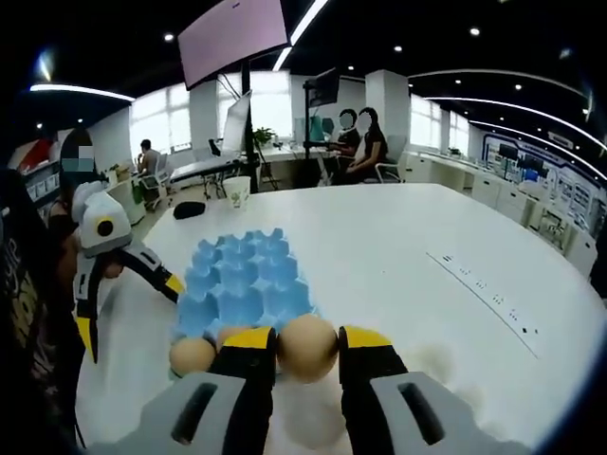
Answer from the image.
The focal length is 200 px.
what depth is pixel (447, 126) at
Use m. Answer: I'd estimate 4.56 meters.
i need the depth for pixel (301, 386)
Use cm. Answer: 14 centimeters from the camera.
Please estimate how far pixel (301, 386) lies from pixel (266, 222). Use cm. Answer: Close to 36 centimeters.
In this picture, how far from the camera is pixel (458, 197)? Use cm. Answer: 67 centimeters from the camera.
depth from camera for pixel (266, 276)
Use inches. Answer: It's roughly 9 inches from the lens.
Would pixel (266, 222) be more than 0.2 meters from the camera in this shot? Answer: Yes.
